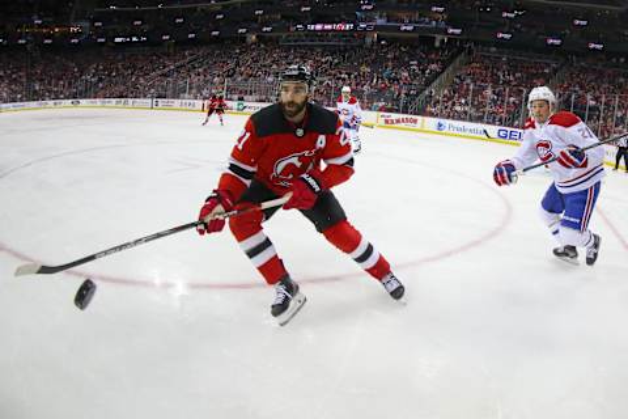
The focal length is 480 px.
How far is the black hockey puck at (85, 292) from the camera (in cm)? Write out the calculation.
Opposite edges: (92, 280), (77, 307)
True size ≈ 16.3 cm
Apparent size = √((92 − 77)² + (307 − 280)²) = 31 px
Depth = focal length × true size ÷ apparent size = 480 × 16.3 ÷ 31 = 252.4 cm
